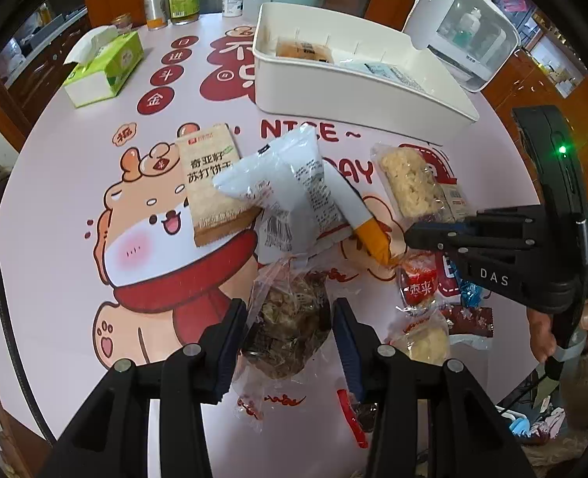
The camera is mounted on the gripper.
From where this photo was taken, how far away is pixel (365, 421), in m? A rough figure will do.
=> Roughly 0.16 m from the viewpoint.
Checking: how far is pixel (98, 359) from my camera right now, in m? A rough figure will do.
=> Its depth is about 0.15 m.
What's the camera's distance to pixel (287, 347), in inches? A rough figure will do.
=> 4 in, roughly.
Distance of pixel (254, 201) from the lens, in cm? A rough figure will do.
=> Roughly 17 cm from the viewpoint.
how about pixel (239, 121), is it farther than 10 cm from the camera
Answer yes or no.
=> yes
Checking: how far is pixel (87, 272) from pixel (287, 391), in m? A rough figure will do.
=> 0.22 m or so.
